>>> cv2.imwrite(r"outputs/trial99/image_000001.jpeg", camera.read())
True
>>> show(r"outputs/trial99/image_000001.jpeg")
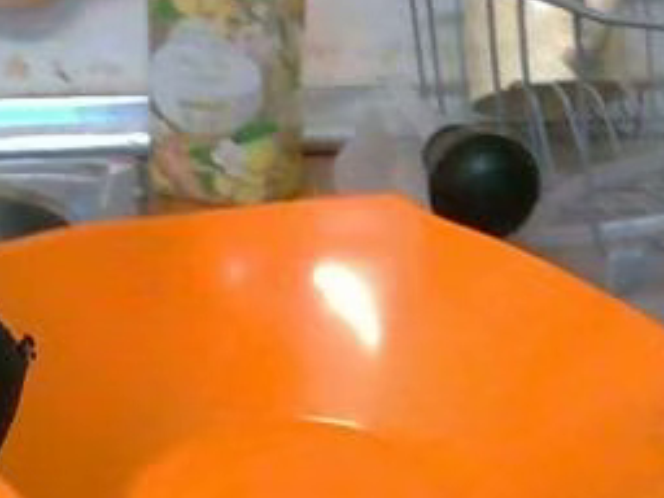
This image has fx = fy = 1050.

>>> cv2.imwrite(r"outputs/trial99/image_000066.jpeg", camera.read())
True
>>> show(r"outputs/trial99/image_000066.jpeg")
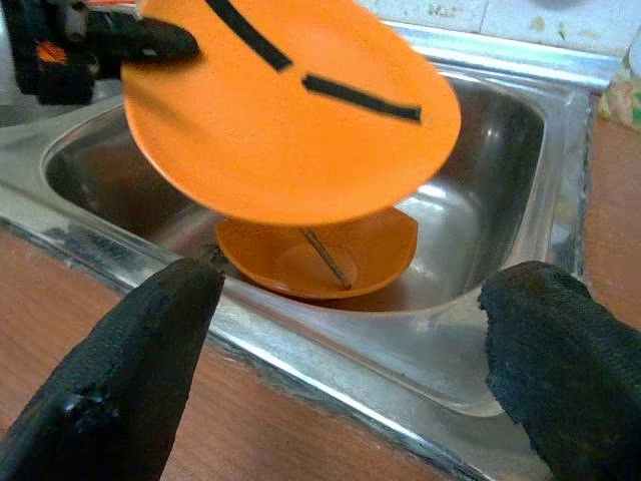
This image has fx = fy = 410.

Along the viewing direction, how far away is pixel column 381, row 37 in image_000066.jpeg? 0.31 m
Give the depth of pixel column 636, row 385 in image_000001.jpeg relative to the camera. 0.27 m
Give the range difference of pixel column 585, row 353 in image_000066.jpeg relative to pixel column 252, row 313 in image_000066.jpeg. -0.10 m
